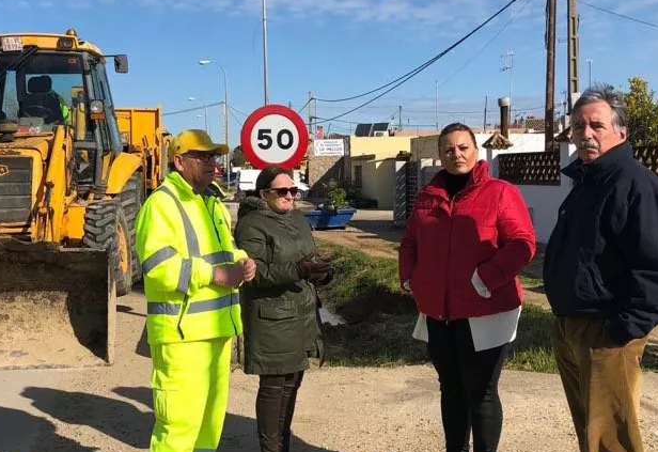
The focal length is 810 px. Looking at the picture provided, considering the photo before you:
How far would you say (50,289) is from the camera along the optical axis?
696cm

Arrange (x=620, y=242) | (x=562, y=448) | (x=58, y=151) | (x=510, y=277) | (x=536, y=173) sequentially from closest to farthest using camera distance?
(x=620, y=242) → (x=510, y=277) → (x=562, y=448) → (x=58, y=151) → (x=536, y=173)

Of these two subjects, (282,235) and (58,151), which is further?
(58,151)

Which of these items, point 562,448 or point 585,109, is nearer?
point 585,109

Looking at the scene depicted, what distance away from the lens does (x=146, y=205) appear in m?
3.53

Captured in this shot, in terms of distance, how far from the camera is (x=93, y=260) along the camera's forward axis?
685cm

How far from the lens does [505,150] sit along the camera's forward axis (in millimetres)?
23698

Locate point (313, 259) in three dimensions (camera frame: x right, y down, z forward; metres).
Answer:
(-0.08, 0.17, 4.17)

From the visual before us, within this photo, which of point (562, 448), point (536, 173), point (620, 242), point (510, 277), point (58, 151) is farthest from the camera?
point (536, 173)

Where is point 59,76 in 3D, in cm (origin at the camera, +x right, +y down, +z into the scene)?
(-340, -189, 1009)

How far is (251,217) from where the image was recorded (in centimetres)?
423

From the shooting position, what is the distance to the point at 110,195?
9834 mm

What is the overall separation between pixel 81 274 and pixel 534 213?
1384 centimetres

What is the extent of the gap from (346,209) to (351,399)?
1856 centimetres

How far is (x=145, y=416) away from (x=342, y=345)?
12.0 ft

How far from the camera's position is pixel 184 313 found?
354 cm

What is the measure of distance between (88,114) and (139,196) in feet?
5.19

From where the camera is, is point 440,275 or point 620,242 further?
point 440,275

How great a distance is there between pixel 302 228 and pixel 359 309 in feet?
24.5

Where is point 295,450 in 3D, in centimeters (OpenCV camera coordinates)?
(-20, 136, 487)

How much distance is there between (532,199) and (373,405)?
47.0 ft

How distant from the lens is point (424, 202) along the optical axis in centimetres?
410

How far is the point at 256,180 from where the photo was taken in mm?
4525
